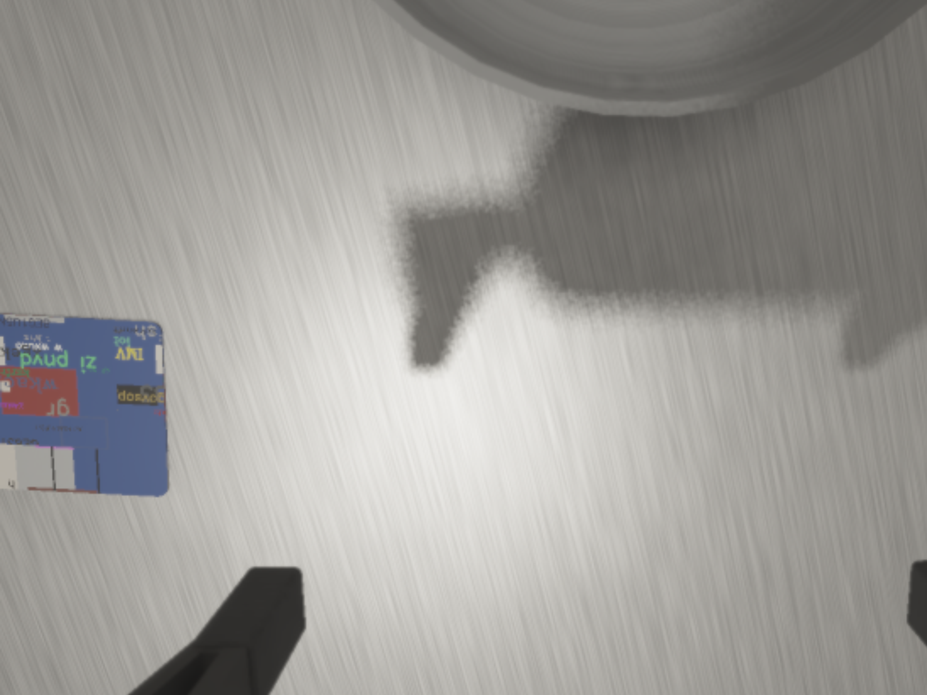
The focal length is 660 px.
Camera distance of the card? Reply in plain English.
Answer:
The range from the camera to the card is 19.5 cm.
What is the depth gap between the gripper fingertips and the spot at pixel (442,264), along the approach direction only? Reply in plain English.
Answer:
To be level with the spot at pixel (442,264), the gripper must still advance 7.8 cm.
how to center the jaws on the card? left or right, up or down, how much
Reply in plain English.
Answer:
The end effector points straight at the card after shifting 14.7 cm to the left and 0.8 cm up.
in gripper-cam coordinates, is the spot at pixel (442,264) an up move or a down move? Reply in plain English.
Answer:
Per the wrist feed, pointing the jaws at the spot at pixel (442,264) needs a move up.
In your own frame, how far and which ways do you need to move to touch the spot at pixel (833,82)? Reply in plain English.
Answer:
I can touch the spot at pixel (833,82) with my fingertips by moving 6.7 cm to the right, 10.1 cm up and 7.8 cm forward.
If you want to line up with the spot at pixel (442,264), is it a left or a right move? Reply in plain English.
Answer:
With the gripper as reference, the spot at pixel (442,264) sits to the left.
